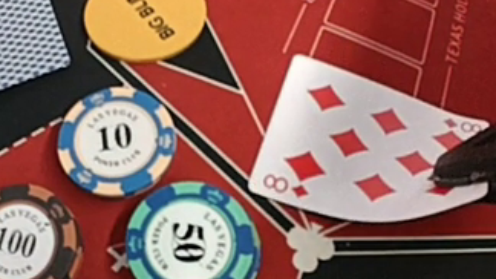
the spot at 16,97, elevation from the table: 0.0 inches.
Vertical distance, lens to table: 6.4 inches.
